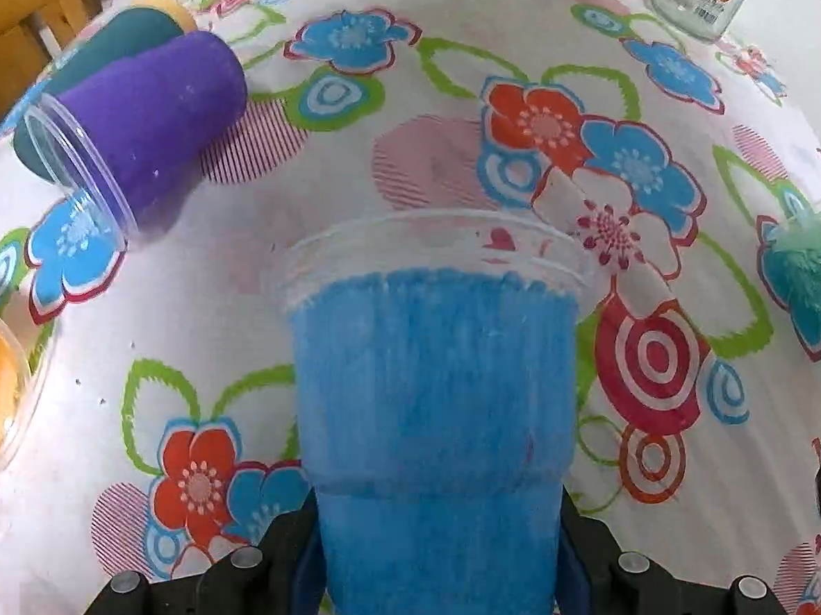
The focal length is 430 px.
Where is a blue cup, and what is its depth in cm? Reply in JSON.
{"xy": [432, 325], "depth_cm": 6.8}
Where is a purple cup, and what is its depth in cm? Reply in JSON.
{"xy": [119, 140], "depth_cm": 9.8}
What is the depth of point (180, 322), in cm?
13.6
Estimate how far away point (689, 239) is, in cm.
16.5
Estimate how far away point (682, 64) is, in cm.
22.1
